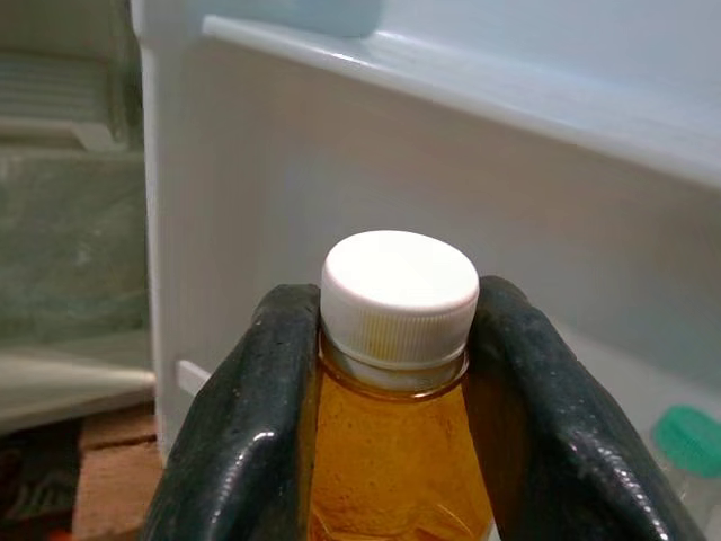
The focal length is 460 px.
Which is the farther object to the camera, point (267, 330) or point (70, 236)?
point (70, 236)

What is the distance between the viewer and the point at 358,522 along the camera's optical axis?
0.094 m

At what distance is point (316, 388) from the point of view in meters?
0.073

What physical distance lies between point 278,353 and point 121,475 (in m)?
0.460

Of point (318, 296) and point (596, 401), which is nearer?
point (596, 401)

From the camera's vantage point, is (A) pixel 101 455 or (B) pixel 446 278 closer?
(B) pixel 446 278

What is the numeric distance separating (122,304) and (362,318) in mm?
540

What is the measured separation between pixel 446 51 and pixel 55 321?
50.1cm

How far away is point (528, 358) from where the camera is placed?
6.6 cm

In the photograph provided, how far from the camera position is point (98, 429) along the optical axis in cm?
47.4

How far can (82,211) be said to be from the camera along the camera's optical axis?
17.91 inches

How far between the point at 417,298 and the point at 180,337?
25.5 cm

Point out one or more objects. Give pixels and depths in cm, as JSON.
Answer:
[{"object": "white cap", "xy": [401, 289], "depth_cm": 7.4}, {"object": "orange bottle", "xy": [390, 451], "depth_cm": 8.2}]

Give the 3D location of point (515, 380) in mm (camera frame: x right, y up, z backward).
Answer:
(22, -17, -66)

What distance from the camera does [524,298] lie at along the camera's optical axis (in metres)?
0.082

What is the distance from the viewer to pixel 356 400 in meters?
0.077

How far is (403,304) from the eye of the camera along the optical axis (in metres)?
0.070

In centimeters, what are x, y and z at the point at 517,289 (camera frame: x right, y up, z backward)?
(3.0, -0.5, -8.6)
